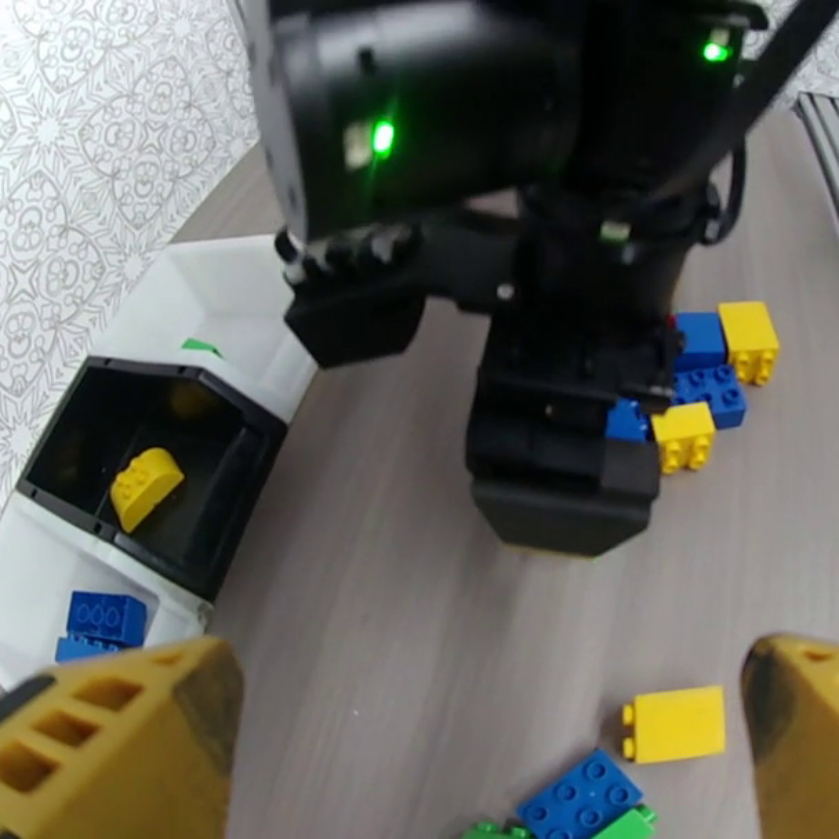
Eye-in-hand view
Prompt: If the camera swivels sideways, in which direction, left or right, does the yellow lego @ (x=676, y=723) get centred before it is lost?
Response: right

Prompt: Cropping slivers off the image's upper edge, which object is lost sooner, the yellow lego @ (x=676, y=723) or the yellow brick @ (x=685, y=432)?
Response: the yellow brick

